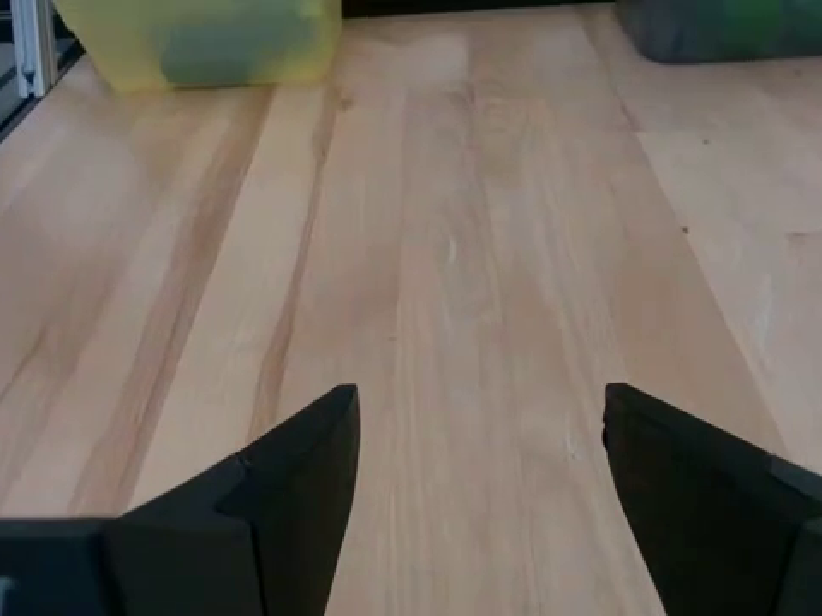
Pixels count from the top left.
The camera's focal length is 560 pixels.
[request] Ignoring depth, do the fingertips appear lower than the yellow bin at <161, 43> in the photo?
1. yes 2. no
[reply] 1. yes
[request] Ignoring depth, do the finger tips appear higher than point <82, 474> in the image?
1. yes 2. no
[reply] 1. yes
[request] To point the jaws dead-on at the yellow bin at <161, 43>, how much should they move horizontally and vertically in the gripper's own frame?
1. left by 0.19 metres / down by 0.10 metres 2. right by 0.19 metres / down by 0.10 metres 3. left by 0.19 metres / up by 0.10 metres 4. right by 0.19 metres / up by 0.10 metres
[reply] 3. left by 0.19 metres / up by 0.10 metres
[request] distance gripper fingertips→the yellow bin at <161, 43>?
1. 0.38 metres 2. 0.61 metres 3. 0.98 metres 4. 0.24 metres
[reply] 1. 0.38 metres
